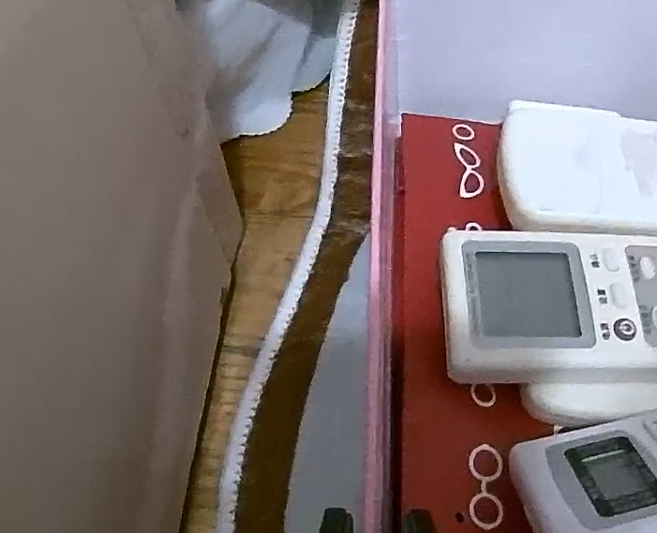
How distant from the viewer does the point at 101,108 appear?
171 millimetres

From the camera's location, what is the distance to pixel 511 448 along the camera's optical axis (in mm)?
215

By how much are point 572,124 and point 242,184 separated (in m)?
0.148

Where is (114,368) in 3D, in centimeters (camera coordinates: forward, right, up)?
(18.3, -5.8, -2.6)

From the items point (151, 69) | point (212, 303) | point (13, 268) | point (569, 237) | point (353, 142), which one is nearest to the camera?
point (13, 268)

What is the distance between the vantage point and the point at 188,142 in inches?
9.15

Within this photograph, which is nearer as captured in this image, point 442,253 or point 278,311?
point 442,253

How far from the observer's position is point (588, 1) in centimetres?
25.7

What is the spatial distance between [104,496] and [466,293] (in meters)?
0.126

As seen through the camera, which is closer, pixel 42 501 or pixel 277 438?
pixel 42 501

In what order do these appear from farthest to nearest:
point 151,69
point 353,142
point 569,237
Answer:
point 353,142, point 569,237, point 151,69

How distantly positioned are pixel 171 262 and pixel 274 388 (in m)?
0.065

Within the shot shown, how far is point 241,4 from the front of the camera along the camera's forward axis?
29.3cm

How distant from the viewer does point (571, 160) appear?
0.813ft

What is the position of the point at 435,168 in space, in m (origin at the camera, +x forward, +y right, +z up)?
(0.281, 0.043, 0.040)

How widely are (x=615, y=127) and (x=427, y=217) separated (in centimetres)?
8.3

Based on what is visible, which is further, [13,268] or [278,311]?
[278,311]

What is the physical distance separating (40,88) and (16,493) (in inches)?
3.43

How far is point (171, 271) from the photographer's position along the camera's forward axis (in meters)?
0.223

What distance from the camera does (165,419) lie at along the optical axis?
21.7 centimetres

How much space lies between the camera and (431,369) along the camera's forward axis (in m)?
0.228

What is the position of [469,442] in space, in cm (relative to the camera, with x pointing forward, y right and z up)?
(21.6, 4.5, -5.6)

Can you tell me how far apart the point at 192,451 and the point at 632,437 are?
0.492ft
